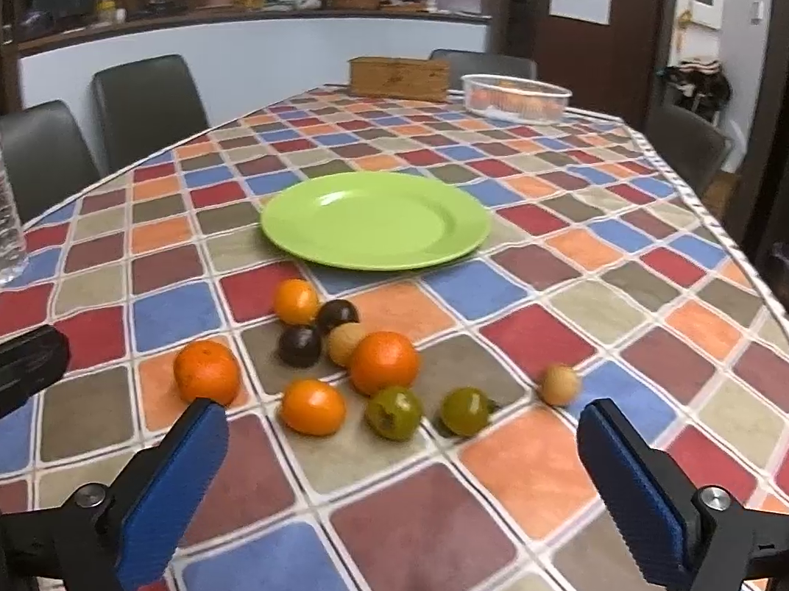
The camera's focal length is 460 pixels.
camera proximity the green fruit at column 394, row 414 vs the white basket = green fruit
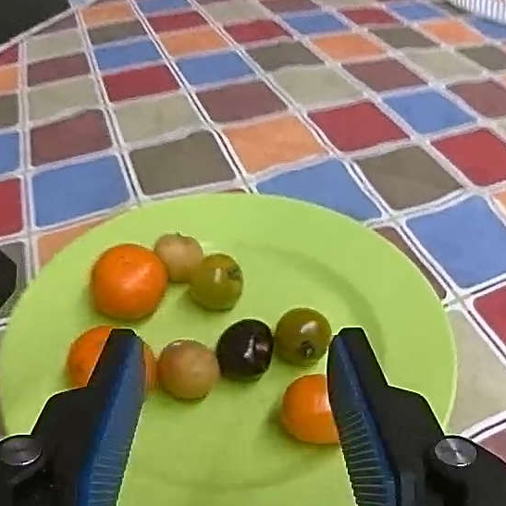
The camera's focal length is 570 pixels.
camera proximity the dark round fruit at column 245, row 347 vs the green plate = green plate
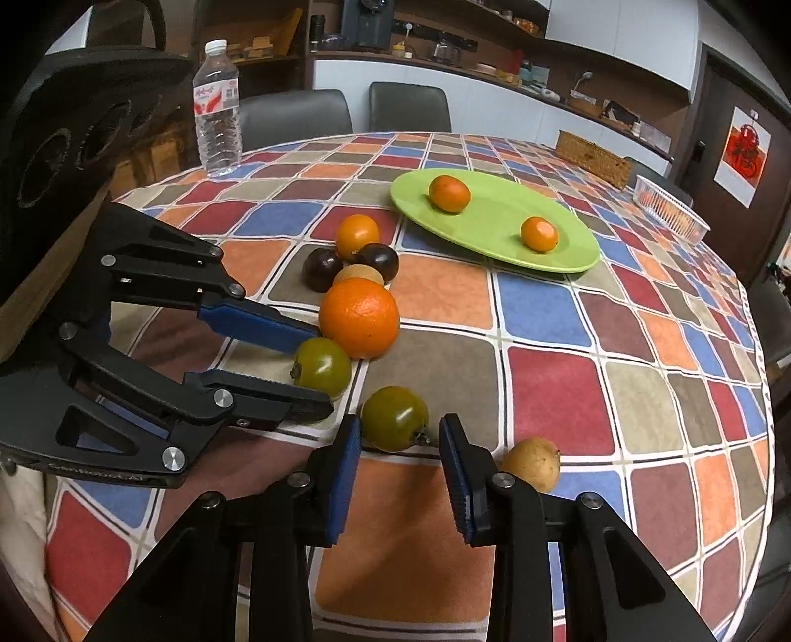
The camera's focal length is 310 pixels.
camera proximity the dark round fruit at column 377, row 255 vs the green plate = dark round fruit
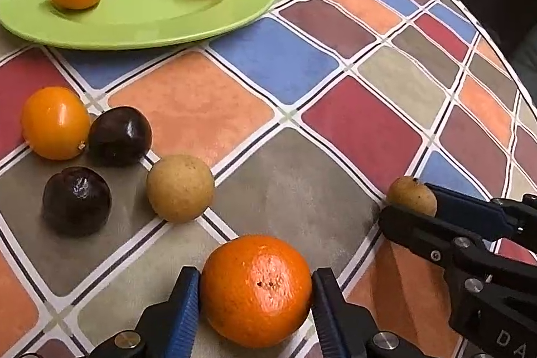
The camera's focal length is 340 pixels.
camera proximity the small orange fruit at column 255, row 279 vs the green plate = small orange fruit
